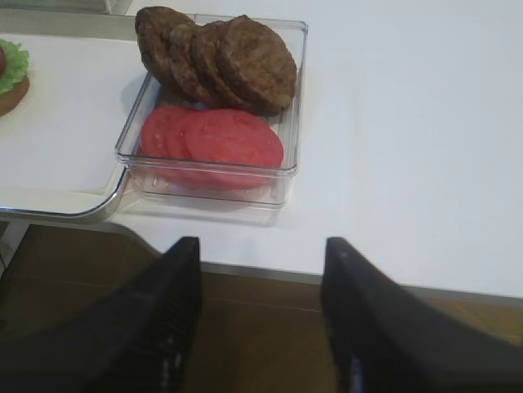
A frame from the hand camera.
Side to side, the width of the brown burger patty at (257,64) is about 8.0 cm.
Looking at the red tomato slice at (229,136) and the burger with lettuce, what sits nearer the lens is the red tomato slice.
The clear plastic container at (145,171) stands 4.7 cm high.
